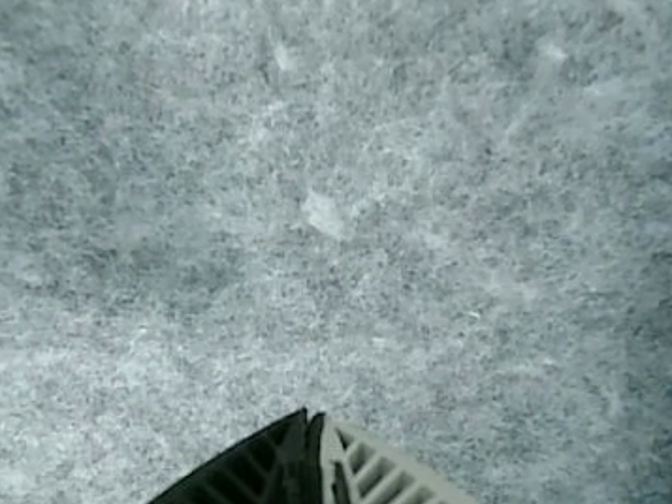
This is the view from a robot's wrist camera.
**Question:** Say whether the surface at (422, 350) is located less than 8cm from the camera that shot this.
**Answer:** no

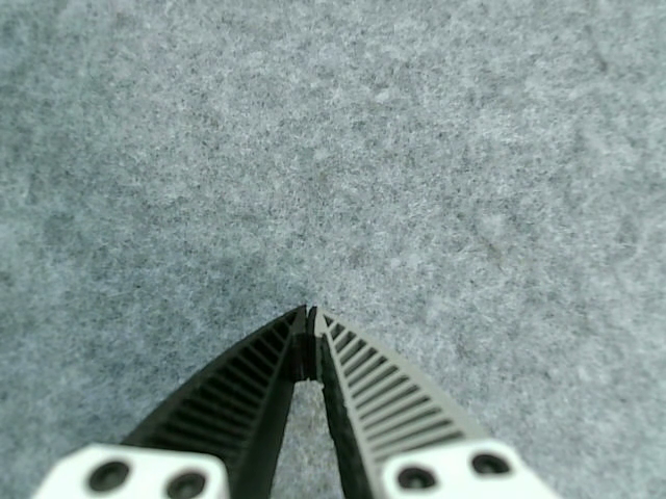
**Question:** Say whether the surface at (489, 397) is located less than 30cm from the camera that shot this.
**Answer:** yes

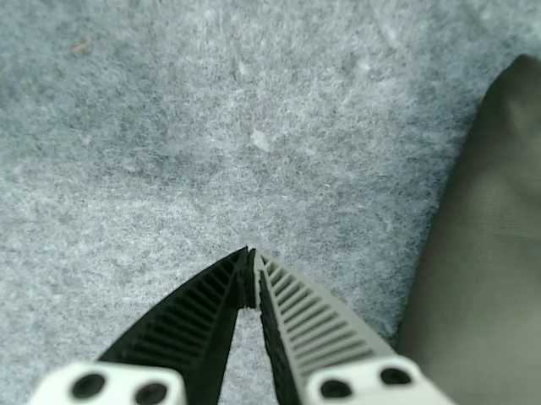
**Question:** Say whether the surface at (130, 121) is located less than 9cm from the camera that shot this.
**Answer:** no

